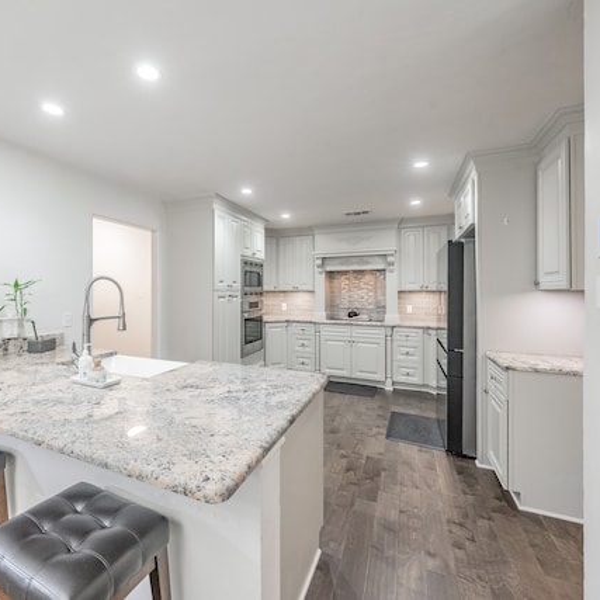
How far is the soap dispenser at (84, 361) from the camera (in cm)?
152.6
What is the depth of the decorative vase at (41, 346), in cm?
240.2
